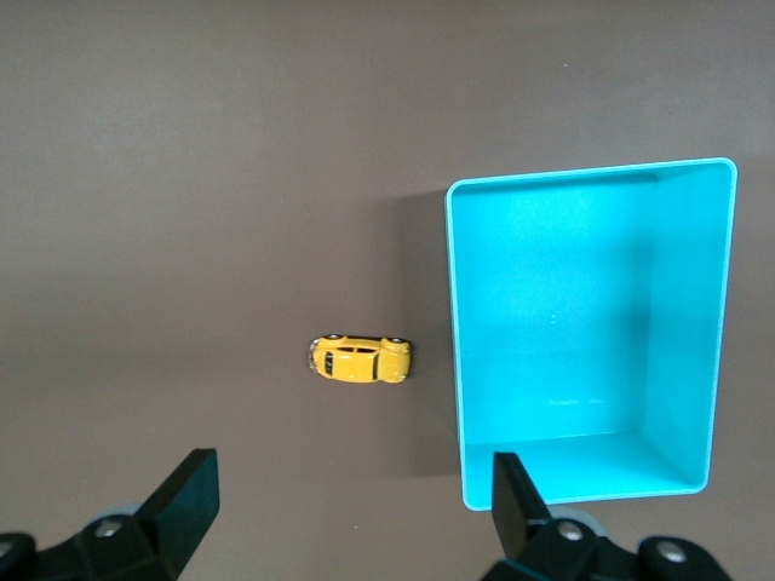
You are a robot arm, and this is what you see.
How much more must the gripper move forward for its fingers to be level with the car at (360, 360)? About 32.7 cm, forward only.
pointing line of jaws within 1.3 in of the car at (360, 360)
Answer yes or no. No
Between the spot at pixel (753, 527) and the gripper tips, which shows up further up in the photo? In the photo, the gripper tips appear further up.
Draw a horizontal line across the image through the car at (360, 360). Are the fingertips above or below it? In the image, the fingertips are below the car at (360, 360).
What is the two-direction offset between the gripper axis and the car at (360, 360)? You'd move 1.8 cm left and 5.0 cm down.
